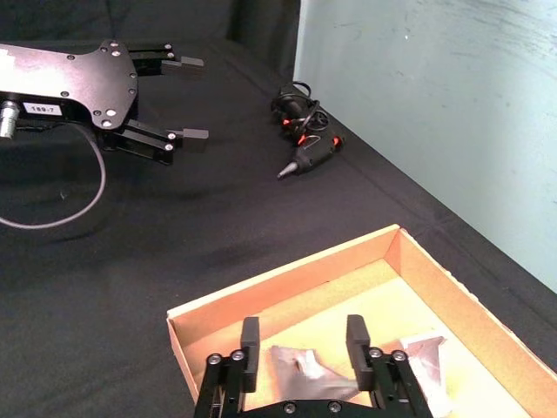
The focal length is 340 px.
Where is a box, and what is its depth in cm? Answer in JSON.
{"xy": [378, 276], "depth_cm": 30.3}
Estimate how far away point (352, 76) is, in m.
0.85
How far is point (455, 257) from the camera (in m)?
0.34
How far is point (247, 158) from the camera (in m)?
0.41
